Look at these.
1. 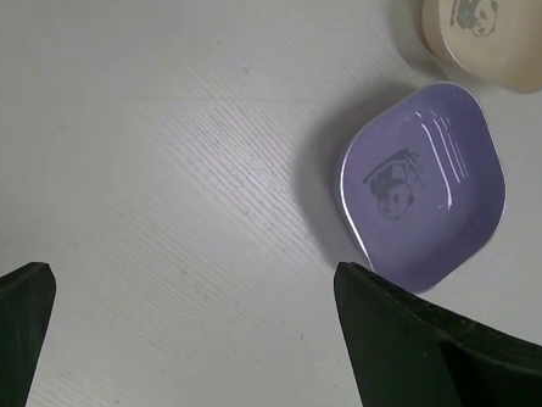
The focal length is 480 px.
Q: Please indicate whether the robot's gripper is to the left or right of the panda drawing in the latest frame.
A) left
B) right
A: A) left
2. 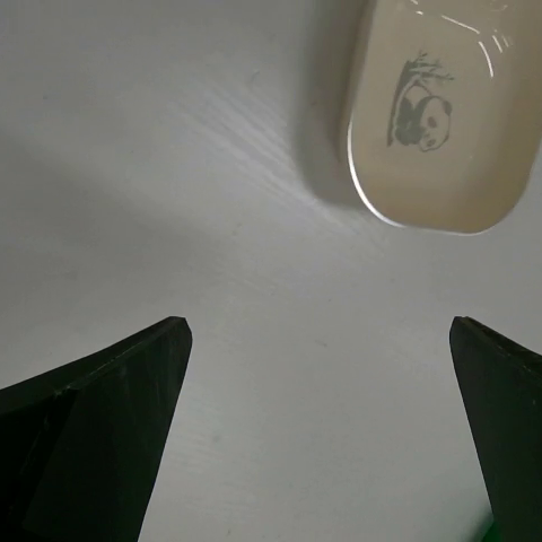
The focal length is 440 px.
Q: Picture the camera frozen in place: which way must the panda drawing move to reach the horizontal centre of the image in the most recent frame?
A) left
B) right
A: A) left
